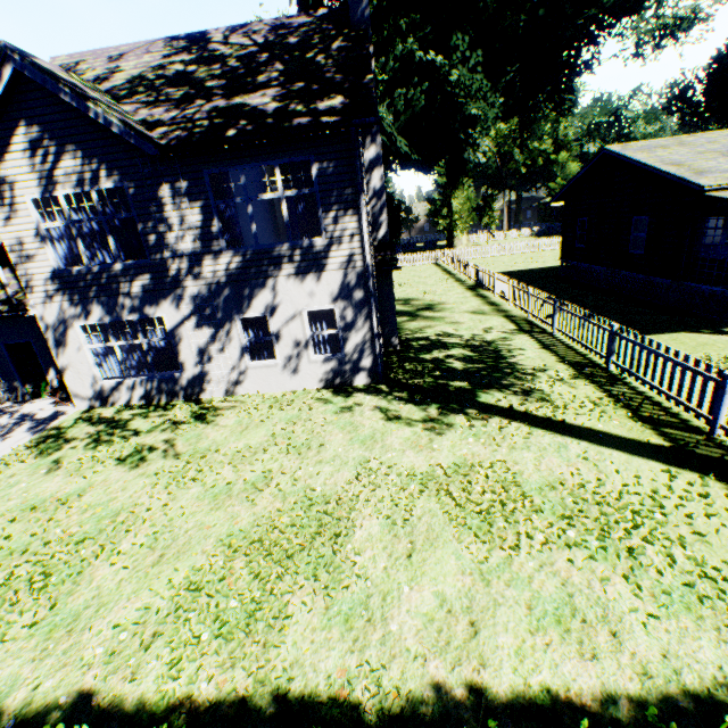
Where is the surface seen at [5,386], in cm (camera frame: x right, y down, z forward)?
(-1293, 80, 1312)

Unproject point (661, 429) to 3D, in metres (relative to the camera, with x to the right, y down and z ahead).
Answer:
(6.08, 1.34, 7.44)

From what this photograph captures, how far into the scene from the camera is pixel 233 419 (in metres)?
10.1

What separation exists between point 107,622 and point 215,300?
7816 millimetres

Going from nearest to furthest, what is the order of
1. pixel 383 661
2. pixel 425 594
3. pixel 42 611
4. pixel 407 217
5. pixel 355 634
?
pixel 383 661
pixel 355 634
pixel 425 594
pixel 42 611
pixel 407 217

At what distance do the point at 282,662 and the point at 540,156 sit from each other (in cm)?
8130

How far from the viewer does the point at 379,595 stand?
189 inches

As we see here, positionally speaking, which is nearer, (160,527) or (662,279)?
(160,527)

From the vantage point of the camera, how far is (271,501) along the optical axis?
678 cm

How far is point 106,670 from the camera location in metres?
4.32

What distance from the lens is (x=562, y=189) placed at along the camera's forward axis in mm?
21672

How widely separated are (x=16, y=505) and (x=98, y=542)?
290 centimetres

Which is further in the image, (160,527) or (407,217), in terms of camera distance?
(407,217)

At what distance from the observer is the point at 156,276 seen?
10391 mm

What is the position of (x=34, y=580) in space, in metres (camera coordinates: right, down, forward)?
(-5.08, 3.34, 5.62)

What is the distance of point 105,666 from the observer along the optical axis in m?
4.38

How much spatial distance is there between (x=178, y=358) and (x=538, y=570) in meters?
10.7

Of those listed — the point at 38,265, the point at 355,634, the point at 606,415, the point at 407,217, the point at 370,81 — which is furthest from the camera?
the point at 407,217

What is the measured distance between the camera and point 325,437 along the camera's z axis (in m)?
8.65

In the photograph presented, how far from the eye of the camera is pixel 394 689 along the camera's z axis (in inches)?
150

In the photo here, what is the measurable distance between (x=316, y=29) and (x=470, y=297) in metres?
14.1

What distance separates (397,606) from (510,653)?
1342 mm

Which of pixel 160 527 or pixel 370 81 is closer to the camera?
pixel 160 527
